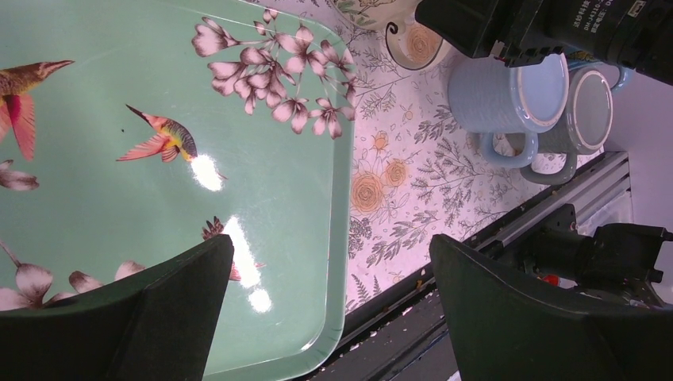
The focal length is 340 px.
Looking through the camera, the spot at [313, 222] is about 313 millimetres away.
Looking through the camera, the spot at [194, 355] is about 108 millimetres away.
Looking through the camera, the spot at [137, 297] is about 79 millimetres away.
